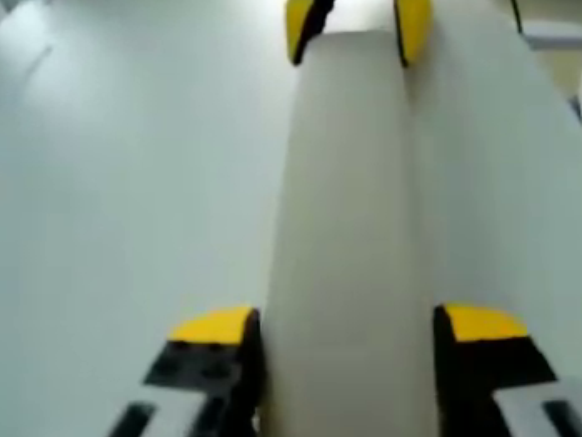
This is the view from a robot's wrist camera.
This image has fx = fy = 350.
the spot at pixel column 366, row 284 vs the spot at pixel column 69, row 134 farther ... spot at pixel column 69, row 134
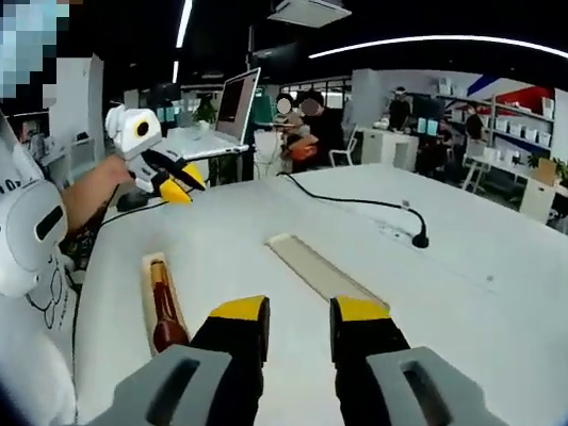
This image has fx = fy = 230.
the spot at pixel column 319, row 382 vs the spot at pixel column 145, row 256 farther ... spot at pixel column 145, row 256
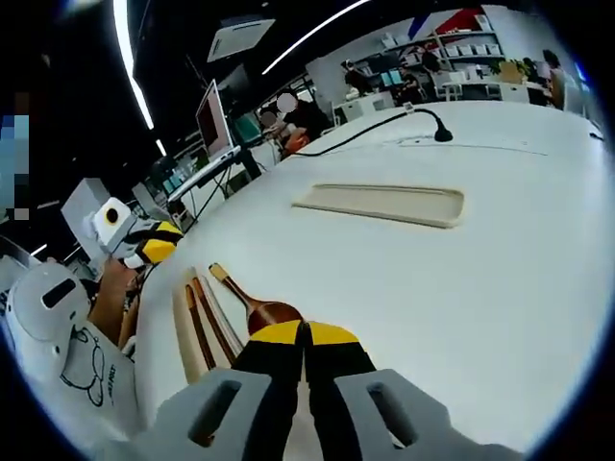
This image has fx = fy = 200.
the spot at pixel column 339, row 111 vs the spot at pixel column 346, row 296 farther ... spot at pixel column 339, row 111
